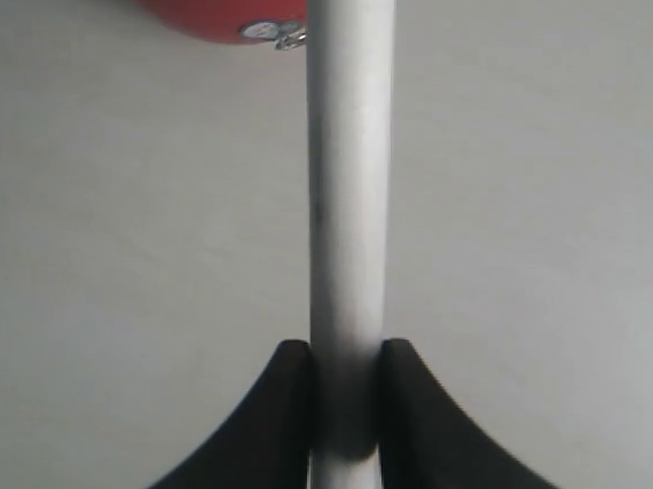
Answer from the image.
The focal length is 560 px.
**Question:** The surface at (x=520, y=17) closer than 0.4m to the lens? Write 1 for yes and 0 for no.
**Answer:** 1

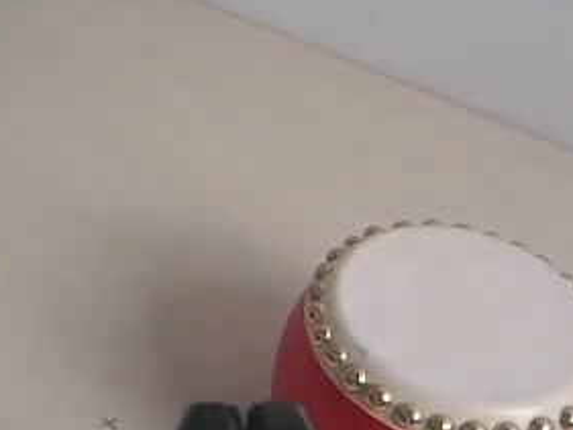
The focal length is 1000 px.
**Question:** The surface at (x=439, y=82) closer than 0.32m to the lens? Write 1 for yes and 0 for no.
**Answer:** 0

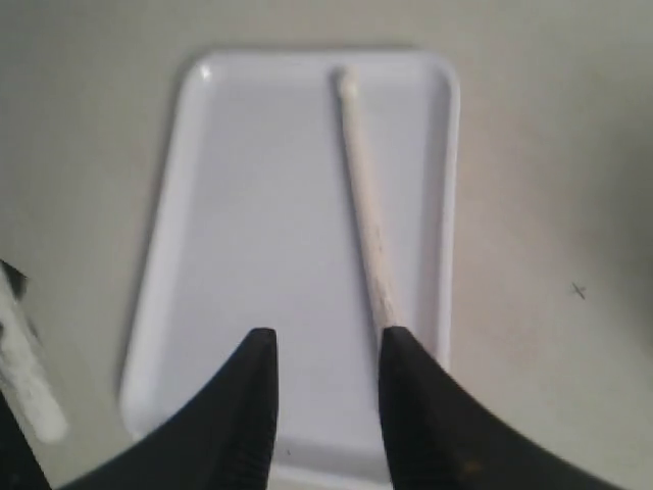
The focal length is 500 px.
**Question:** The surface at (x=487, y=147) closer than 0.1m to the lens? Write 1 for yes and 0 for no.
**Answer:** 0

